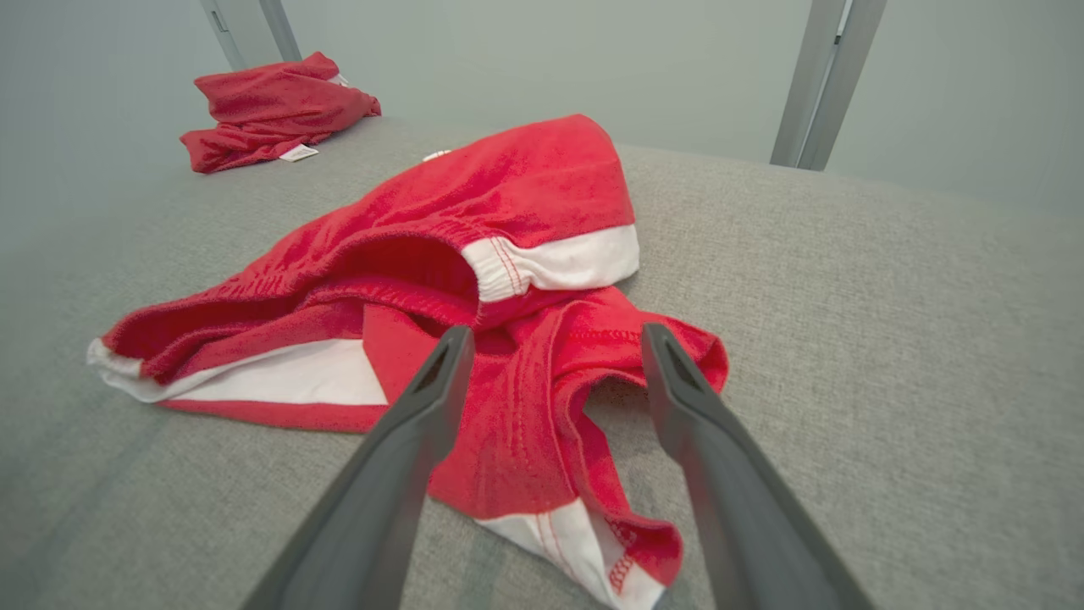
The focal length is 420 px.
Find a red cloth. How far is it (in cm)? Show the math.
Location: (280, 107)
Edges: (267, 65), (286, 151)
Size in pixels = sqrt((286 - 267)**2 + (151 - 65)**2) = 88 px
Real size ~ 7.9 cm
Depth = focal length * real size / size in pixels = 420 * 7.9 / 88 = 37.7 cm
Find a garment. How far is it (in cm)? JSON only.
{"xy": [487, 242], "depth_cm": 16.2}
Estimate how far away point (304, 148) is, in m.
0.41
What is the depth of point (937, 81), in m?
0.46
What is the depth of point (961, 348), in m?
0.17
